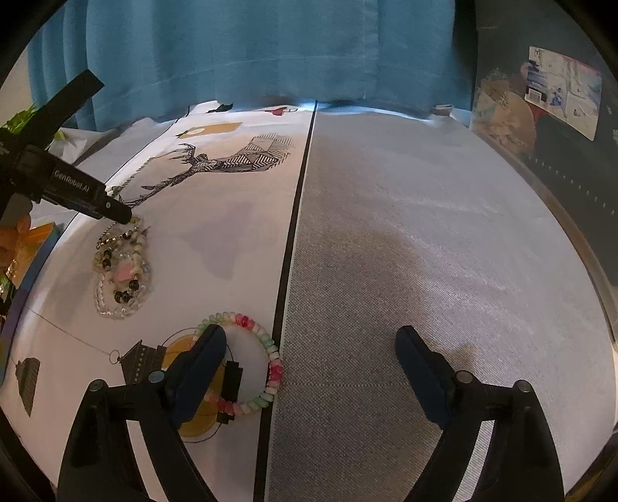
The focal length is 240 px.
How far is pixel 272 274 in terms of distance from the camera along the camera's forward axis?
0.15m

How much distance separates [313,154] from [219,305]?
20.5cm

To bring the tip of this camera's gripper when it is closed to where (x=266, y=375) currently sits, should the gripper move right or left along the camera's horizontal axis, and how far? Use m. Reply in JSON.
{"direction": "left", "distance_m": 0.023}

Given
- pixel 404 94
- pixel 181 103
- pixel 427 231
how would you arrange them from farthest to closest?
pixel 181 103
pixel 404 94
pixel 427 231

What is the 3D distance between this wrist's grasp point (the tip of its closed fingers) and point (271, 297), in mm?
30

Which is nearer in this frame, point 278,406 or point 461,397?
point 461,397

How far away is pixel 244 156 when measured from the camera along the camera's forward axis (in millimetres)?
262

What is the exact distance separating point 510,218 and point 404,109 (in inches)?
13.98

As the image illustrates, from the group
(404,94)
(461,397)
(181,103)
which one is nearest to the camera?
(461,397)

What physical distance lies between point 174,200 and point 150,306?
0.399ft

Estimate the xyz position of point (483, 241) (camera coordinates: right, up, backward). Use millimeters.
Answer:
(152, 17, -169)

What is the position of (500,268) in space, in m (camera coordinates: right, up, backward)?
(0.156, -0.006, -0.150)

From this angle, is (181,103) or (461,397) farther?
(181,103)

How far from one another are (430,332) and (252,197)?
0.573ft

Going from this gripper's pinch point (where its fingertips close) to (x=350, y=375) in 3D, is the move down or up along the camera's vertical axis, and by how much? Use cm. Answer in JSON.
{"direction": "down", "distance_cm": 2.0}

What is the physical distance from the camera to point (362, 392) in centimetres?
10.1

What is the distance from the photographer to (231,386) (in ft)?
0.34

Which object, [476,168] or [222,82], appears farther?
[222,82]

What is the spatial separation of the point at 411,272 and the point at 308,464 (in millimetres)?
129

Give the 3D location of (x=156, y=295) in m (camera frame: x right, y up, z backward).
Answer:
(-0.103, -0.023, -0.135)

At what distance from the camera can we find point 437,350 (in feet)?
0.37

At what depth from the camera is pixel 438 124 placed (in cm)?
38.7

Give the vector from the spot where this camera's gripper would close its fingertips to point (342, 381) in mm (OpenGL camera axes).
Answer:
(15, -23, 23)

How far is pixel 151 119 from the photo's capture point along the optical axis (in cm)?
44.7

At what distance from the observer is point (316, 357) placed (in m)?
0.11

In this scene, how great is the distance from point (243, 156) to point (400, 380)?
0.28m

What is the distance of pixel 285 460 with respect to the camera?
3.13 inches
